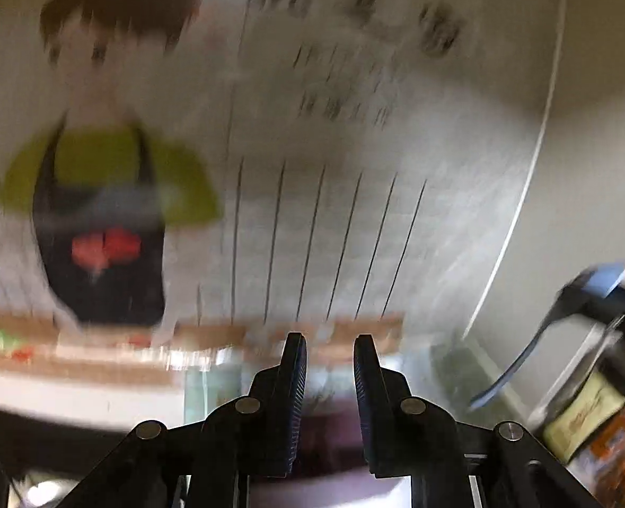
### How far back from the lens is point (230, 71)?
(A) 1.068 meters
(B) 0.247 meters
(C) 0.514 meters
(B) 0.247 meters

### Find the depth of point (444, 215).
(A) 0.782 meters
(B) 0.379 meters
(B) 0.379 meters

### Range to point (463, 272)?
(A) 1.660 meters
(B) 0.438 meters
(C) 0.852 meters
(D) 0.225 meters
(B) 0.438 meters

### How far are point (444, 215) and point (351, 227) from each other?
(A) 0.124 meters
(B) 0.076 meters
(A) 0.124 meters

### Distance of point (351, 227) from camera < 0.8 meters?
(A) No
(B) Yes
(B) Yes

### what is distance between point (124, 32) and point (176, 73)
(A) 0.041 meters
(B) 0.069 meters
(B) 0.069 meters

